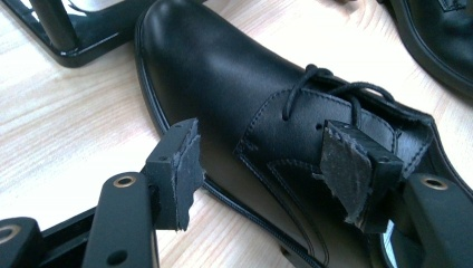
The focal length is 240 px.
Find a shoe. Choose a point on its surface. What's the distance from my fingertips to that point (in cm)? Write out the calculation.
Where the fingertips would meet: pixel (258, 138), depth ≈ 11.2 cm
Shoe: pixel (263, 103), depth ≈ 13.3 cm
Ahead = object depth - fingertip depth = 13.3 - 11.2 = 2.1 cm
Right of the fingertips ≈ 0.5 cm
Down from the fingertips ≈ -1.9 cm
Total distance = √(ahead² + right² + down²) = √(2.1² + 0.5² + (-1.9)²) = 2.9 cm
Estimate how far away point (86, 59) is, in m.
0.18
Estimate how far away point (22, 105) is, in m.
0.16
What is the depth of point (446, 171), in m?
0.12
